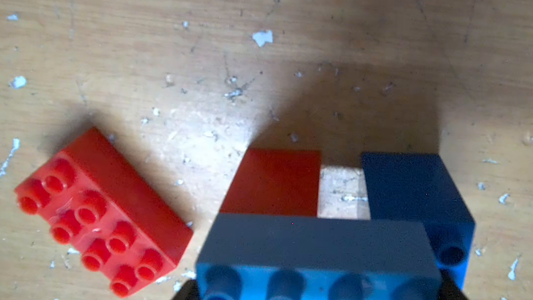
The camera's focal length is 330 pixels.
**Question:** Which way do you tap the red-orange square brick near (106, 213), left or right in this view, to open the gap between it and the light blue long studded brick near (310, 287)?
[1] left
[2] right
**Answer:** [1] left

**Question:** Which way would a fan aimed from the red-orange square brick near (106, 213) at the light blue long studded brick near (310, 287) push the air, left or right as seen by the camera?
[1] right
[2] left
**Answer:** [1] right

**Question:** Adding atmospheric haze in post, where far objects fade toward gray, which of the light blue long studded brick near (310, 287) or the red-orange square brick near (106, 213) would fade more toward gray?
[1] the light blue long studded brick
[2] the red-orange square brick
**Answer:** [2] the red-orange square brick

**Question:** In a camera coordinate system whose z axis points into the scene, would the red-orange square brick near (106, 213) sit at a lower z than the light blue long studded brick near (310, 287)?
[1] yes
[2] no
**Answer:** [2] no

